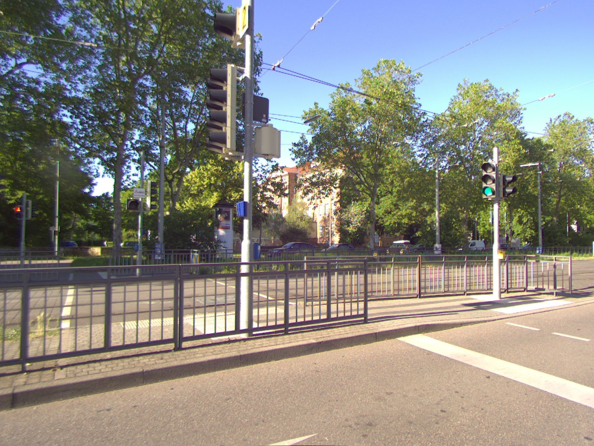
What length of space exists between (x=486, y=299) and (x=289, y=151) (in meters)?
28.0

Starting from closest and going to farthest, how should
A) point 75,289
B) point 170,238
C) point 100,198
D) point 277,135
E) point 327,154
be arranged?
point 277,135, point 75,289, point 170,238, point 327,154, point 100,198

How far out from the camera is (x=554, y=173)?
162ft

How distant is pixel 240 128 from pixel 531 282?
10213mm

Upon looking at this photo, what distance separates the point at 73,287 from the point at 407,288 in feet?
28.3

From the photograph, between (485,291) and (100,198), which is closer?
(485,291)

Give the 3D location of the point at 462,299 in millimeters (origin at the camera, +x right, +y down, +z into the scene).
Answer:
(3566, 1578, 7819)

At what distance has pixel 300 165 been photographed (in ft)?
110

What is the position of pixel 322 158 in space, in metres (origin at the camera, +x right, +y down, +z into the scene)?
(2.37, -5.66, 33.39)

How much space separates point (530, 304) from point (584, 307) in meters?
1.02

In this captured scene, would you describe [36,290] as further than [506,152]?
No

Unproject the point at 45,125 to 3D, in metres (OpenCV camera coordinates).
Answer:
(-13.16, -4.91, 19.39)

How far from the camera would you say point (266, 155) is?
5.03m

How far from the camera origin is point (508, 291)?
8.96 metres

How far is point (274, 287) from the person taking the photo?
382 inches

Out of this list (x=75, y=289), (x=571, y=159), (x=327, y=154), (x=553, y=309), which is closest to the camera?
(x=553, y=309)

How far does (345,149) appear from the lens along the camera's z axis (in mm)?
30486

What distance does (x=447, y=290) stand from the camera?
9.02 meters

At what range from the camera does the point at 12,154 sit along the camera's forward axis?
3340 cm

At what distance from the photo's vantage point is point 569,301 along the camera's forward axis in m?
8.04

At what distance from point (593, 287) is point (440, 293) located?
5.13 m

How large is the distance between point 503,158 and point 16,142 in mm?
46267

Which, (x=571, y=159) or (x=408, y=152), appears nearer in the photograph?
(x=408, y=152)
